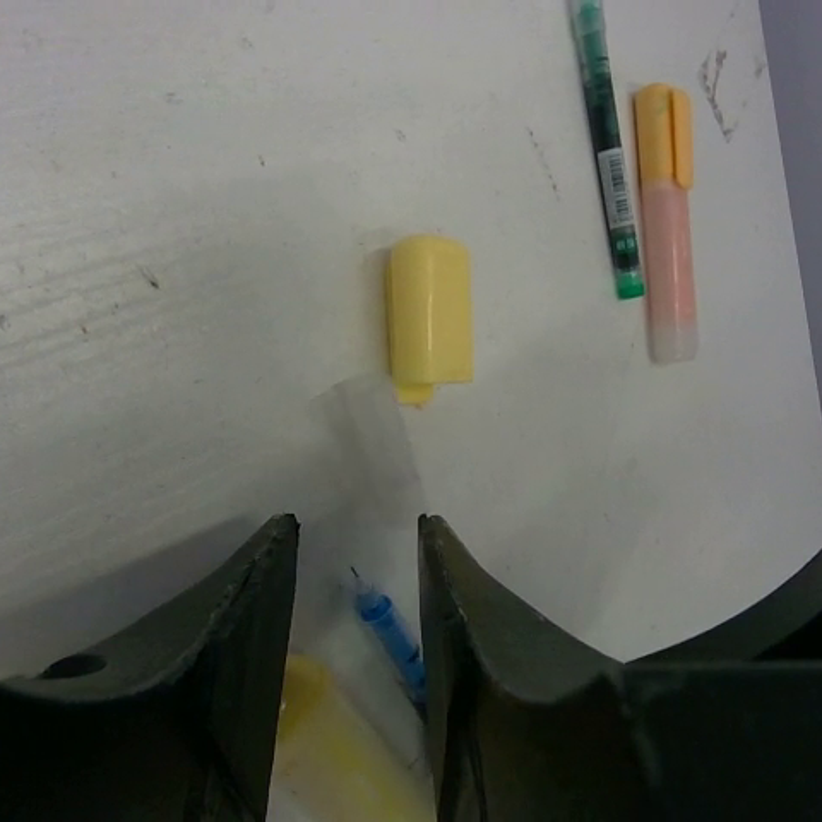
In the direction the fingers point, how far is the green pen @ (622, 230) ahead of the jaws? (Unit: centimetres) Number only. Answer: 15.0
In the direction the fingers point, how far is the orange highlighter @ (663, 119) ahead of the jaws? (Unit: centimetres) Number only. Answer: 19.6
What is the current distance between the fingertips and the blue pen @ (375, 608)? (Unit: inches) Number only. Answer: 1.5
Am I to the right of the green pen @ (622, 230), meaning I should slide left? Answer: No.
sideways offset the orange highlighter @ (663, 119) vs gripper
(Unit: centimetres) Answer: right by 11.9
